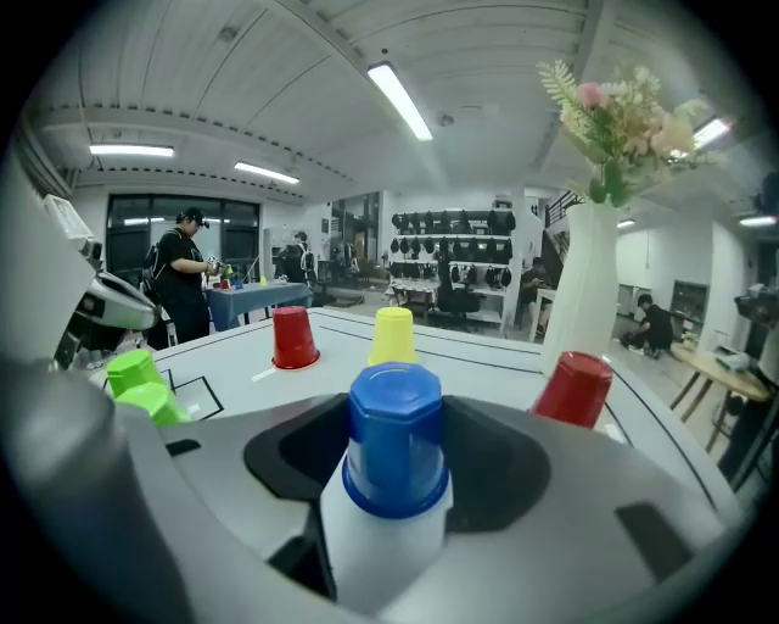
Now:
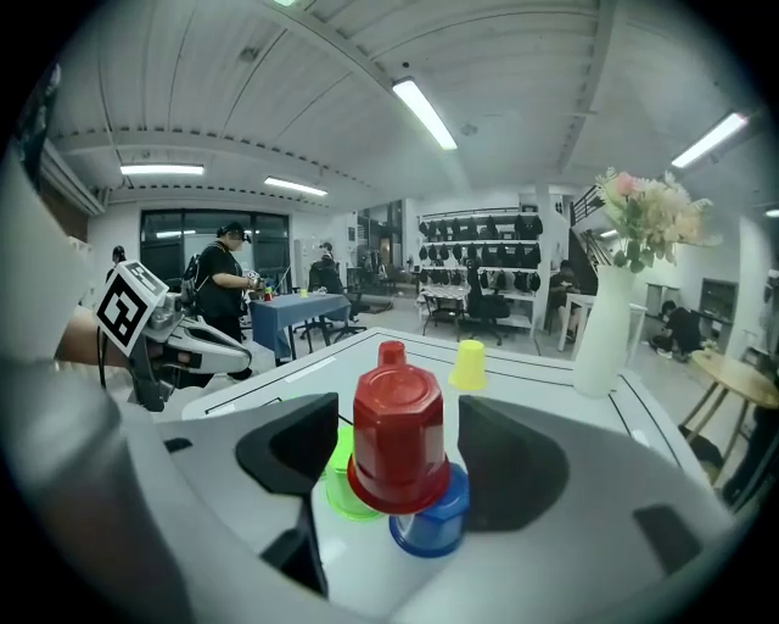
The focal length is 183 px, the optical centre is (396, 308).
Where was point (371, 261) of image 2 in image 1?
[344, 254]
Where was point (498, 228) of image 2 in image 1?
[471, 223]
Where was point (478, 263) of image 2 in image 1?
[450, 257]
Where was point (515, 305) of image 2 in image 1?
[486, 300]
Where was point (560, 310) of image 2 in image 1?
[531, 305]
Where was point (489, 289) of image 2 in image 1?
[460, 283]
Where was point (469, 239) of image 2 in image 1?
[441, 233]
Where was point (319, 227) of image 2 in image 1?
[291, 217]
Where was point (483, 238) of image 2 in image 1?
[456, 232]
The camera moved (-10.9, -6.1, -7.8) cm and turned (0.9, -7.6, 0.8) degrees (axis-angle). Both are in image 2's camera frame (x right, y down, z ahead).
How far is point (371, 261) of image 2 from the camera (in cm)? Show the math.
Match in image 1: (344, 254)
Lens distortion: small
With the camera's turn undone = (344, 254) rotated by (-0.9, 7.6, -0.8) degrees = (369, 259)
Disparity in x = 369 - 371 = -2 px, too small to triangulate
Depth: about 521.3 cm
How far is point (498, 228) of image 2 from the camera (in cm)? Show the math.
Match in image 1: (471, 223)
Lens distortion: too large to triangulate
Depth: about 262.0 cm
